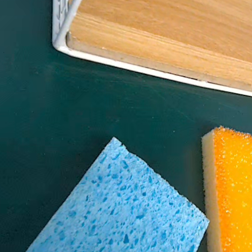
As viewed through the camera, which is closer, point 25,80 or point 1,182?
point 1,182

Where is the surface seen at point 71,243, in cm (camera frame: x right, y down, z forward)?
(-2.4, 5.2, 15.9)

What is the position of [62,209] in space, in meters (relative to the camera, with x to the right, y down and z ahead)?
(-0.028, 0.038, 0.163)

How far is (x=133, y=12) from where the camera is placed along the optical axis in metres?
0.232

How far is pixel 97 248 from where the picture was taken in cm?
16.2

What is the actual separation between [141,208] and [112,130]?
0.051m

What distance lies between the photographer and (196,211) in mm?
191

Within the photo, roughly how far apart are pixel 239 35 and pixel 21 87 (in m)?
0.183

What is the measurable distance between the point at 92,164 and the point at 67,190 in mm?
20

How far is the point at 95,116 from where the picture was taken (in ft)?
0.673

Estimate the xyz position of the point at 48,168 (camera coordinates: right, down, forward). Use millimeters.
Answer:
(-39, 22, 183)

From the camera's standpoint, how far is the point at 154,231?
17.6 cm

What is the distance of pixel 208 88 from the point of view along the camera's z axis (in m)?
0.251

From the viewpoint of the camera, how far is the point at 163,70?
9.06 inches

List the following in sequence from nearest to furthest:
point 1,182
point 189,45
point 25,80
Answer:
point 1,182 → point 25,80 → point 189,45

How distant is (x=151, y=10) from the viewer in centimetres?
23.9

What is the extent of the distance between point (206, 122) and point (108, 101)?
0.254ft

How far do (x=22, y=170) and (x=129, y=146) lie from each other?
0.062 metres

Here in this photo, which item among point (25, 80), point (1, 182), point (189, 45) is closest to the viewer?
point (1, 182)

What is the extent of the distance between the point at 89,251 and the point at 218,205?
8.4cm

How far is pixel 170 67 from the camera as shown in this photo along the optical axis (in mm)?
228

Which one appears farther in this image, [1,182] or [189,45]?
[189,45]
